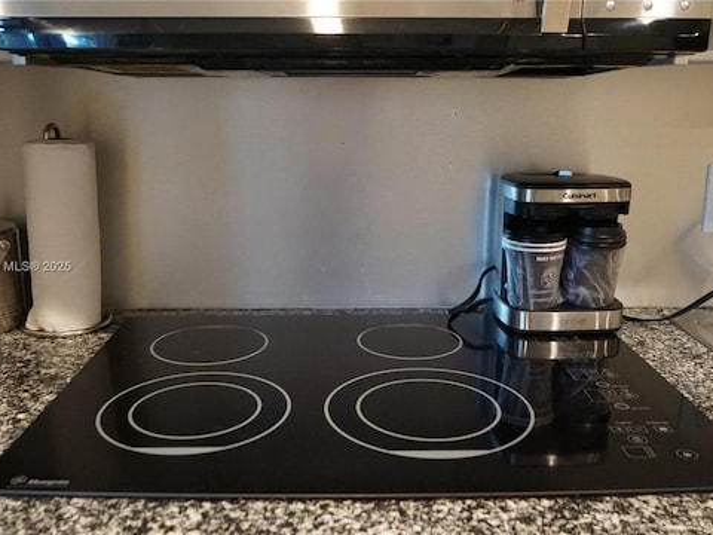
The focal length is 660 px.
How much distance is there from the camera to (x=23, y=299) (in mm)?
1079

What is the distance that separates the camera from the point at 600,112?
1.10m

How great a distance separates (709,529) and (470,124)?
710 mm

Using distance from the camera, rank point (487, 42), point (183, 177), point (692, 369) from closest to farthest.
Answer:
1. point (487, 42)
2. point (692, 369)
3. point (183, 177)

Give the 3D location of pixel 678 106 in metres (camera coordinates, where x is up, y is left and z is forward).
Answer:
(0.27, -0.54, 1.10)

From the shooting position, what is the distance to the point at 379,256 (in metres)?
1.15

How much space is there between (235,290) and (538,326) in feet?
1.70

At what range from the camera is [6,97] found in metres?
1.07

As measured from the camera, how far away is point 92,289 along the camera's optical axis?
1045 mm

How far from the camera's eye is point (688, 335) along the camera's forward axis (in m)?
1.06

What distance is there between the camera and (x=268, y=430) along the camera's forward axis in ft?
2.45

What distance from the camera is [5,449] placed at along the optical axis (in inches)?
27.7

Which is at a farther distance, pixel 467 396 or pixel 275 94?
pixel 275 94

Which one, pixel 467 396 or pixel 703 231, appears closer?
pixel 467 396

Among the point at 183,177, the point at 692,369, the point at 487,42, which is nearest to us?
the point at 487,42

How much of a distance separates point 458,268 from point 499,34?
503mm

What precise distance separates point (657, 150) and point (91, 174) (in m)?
0.93

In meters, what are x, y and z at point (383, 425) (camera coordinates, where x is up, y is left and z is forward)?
(-0.18, -0.03, 0.76)

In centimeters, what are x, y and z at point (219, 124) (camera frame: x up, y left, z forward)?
(24, 23, 109)

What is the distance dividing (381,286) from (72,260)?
507 millimetres

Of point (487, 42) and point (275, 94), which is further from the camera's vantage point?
point (275, 94)

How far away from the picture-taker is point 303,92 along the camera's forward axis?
108 cm

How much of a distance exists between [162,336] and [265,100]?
0.42 m
